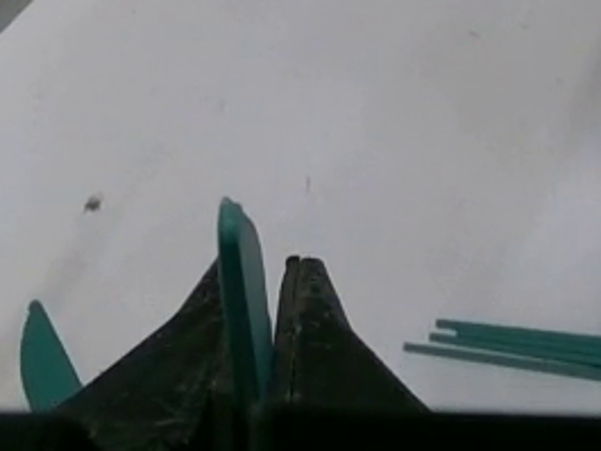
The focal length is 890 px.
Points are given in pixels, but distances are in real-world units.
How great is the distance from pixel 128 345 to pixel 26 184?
0.429 ft

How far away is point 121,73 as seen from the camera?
1.942 ft

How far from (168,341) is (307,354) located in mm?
16

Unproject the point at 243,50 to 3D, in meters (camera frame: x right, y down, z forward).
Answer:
(-0.038, -0.119, 0.600)

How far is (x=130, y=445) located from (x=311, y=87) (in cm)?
52.4

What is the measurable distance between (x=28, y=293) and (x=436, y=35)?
314 mm

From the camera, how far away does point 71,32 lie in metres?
0.614

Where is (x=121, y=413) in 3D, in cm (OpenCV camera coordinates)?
(-1.6, 1.7, 8.1)

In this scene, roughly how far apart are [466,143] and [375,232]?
87mm

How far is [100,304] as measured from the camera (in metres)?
0.499

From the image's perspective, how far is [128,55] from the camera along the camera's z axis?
60.1cm

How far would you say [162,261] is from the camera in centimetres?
51.3

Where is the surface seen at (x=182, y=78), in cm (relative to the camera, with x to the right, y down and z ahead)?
(-7.8, -9.8, 58.9)

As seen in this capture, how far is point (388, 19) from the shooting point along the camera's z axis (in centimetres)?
61.2

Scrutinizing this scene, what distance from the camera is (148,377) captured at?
3.61 inches

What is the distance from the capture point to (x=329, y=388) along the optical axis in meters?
0.089

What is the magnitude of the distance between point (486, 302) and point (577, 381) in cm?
6.3

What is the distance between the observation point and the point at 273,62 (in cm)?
59.4
